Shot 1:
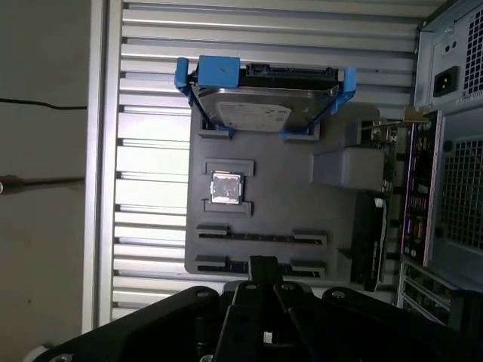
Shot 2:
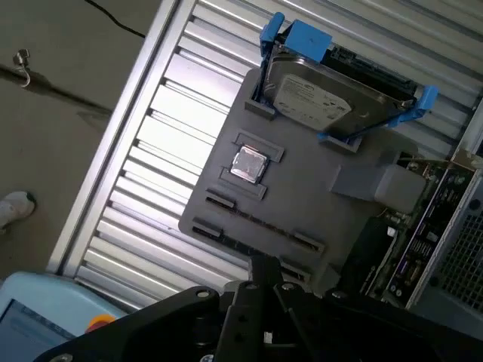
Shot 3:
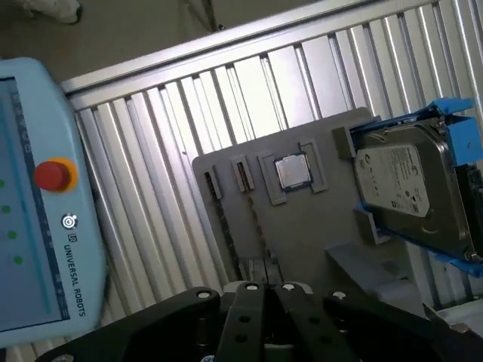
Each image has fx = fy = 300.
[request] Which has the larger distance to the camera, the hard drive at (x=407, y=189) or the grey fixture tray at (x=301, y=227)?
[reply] It would be the grey fixture tray.
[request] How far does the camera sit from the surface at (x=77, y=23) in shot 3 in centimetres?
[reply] The camera is 107.3 centimeters from the surface at (x=77, y=23) in shot 3.
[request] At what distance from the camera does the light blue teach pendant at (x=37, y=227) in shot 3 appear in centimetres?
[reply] 31.3 centimeters.
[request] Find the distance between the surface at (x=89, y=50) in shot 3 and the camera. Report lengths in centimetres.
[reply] About 107.7 centimeters.
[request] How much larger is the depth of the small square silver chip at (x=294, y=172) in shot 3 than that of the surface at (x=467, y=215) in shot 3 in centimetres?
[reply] About 13.0 centimeters further away.
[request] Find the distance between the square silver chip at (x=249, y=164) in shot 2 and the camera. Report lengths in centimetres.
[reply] Roughly 33.0 centimeters from the viewpoint.
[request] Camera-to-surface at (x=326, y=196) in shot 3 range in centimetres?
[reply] Roughly 33.4 centimeters from the viewpoint.
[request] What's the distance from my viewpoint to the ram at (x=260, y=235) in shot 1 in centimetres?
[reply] Somewhere near 34.6 centimeters.
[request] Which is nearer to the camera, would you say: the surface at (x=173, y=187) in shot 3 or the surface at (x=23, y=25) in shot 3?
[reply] The surface at (x=173, y=187) in shot 3 sits closer.
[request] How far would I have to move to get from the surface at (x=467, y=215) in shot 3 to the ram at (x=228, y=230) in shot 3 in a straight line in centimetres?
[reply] Looks like 21.9 centimeters.
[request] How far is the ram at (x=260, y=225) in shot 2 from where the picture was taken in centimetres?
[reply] About 34.2 centimeters from the camera.
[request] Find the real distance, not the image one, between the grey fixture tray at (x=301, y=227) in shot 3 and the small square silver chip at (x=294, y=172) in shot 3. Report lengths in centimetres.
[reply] It comes to 6.5 centimeters.
